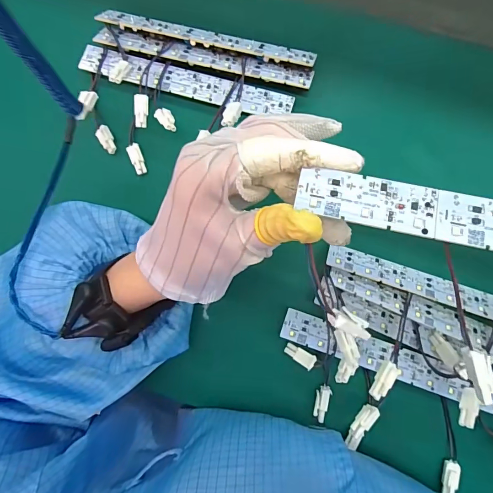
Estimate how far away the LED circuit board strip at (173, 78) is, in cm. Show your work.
Edges: (81, 56), (292, 110)
Actual span: about 18.7 cm
Apparent span = sqrt((292 - 81)^2 + (110 - 56)^2) = 218 px
Focal length: about 360 px
Depth = focal length * actual span / apparent span = 360 * 18.7 / 218 = 30.9 cm
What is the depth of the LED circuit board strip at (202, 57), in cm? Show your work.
Edges: (94, 35), (312, 80)
Actual span: about 18.9 cm
Apparent span = sqrt((312 - 94)^2 + (80 - 35)^2) = 223 px
Depth = focal length * actual span / apparent span = 360 * 18.9 / 223 = 30.5 cm
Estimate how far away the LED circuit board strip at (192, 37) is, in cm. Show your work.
Edges: (96, 15), (316, 61)
Actual span: about 19.2 cm
Apparent span = sqrt((316 - 96)^2 + (61 - 15)^2) = 225 px
Depth = focal length * actual span / apparent span = 360 * 19.2 / 225 = 30.7 cm
